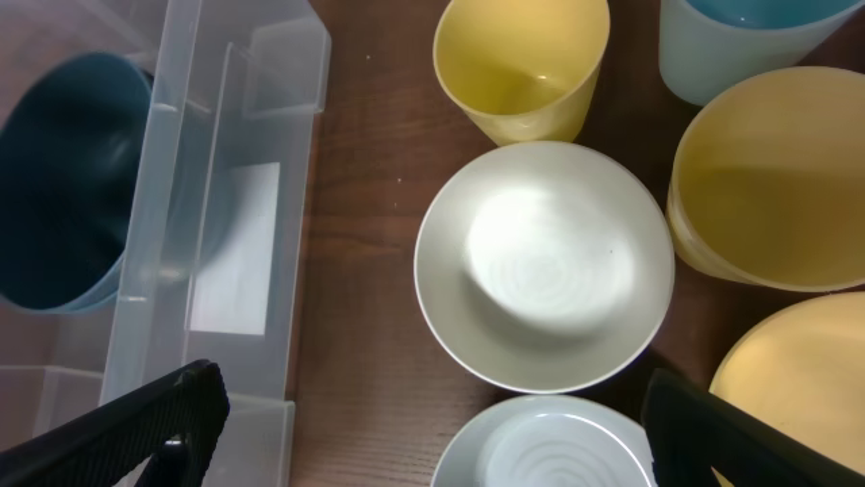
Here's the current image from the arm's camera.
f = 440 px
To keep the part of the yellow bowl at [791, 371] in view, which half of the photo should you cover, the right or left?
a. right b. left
b
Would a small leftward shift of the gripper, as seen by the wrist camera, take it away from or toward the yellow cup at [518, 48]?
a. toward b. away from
b
